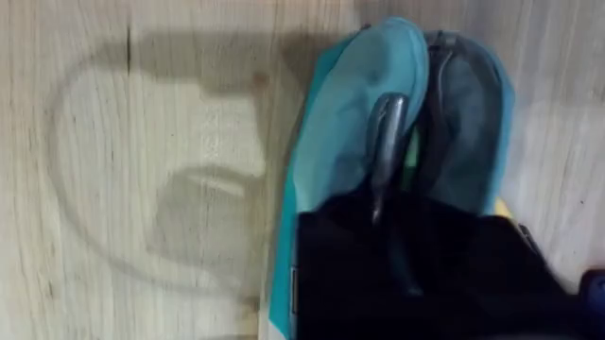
**Could you tell me how far apart the surface at (75, 60) and the surface at (198, 178) really are?
[a] 32.6 cm
[b] 10.4 cm
[c] 5.9 cm
[d] 18.5 cm**
[b] 10.4 cm

**What is the distance between the camera and the surface at (100, 93)?
[a] 35.9 cm
[b] 58.3 cm
[c] 22.1 cm
[d] 13.6 cm**
[c] 22.1 cm

**For this image, determine the depth of the surface at (174, 98).
[a] 22.8 cm
[b] 40.5 cm
[c] 71.7 cm
[d] 12.9 cm**
[a] 22.8 cm

**Quick one: depth of the surface at (180, 99)?
[a] 7.6 cm
[b] 22.9 cm
[c] 13.2 cm
[d] 39.7 cm**
[b] 22.9 cm

**The surface at (100, 93) from the surface at (34, 132), distance?
[a] 4.9 cm
[b] 9.0 cm**
[a] 4.9 cm

